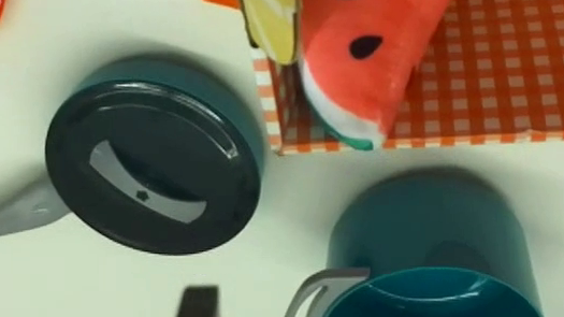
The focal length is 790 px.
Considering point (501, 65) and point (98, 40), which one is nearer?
point (501, 65)

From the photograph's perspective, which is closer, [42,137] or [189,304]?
[189,304]

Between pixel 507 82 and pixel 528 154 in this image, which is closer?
pixel 507 82

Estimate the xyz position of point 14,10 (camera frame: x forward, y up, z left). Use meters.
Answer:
(0.395, 0.073, 0.132)

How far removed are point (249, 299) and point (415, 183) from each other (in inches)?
5.86

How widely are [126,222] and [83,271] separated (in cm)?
9.7

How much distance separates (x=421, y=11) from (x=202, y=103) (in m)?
0.149

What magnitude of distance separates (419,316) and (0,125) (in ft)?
0.858

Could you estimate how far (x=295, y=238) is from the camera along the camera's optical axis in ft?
1.517

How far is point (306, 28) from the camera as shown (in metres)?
0.254

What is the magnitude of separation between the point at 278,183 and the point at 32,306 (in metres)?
0.213

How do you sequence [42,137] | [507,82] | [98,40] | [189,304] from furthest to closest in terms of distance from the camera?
[42,137] > [98,40] > [507,82] > [189,304]

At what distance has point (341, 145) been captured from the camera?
30.4cm

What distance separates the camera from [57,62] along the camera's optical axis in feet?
1.345

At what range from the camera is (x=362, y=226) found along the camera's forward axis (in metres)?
0.404

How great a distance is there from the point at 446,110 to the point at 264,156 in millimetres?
146

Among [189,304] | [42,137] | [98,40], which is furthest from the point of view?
[42,137]

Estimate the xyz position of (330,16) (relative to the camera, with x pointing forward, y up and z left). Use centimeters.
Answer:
(25.1, 4.4, -1.5)

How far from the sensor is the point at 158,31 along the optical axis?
1.286 ft

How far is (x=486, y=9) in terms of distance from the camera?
33.5cm

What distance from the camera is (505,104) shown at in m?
0.294

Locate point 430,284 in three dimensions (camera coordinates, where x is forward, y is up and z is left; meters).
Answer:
(0.449, -0.072, -0.085)

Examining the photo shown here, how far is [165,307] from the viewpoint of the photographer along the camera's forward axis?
0.518 meters
